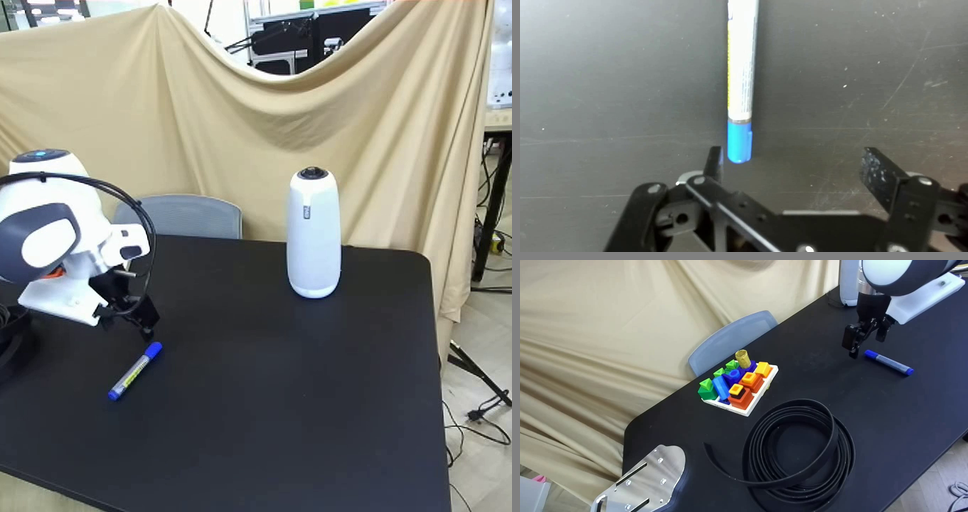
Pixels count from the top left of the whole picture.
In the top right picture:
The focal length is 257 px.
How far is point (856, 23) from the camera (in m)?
0.178
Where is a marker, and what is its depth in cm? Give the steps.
Position in the image: (741, 70)
Opposite edges: (727, 82), (754, 82)
Apparent span = 754 − 727 = 27 px
Physical span ≈ 1.9 cm
Distance = focal length × physical span / apparent span = 257 × 1.9 / 27 = 18.1 cm
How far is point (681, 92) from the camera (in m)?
0.194
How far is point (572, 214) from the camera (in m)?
0.242
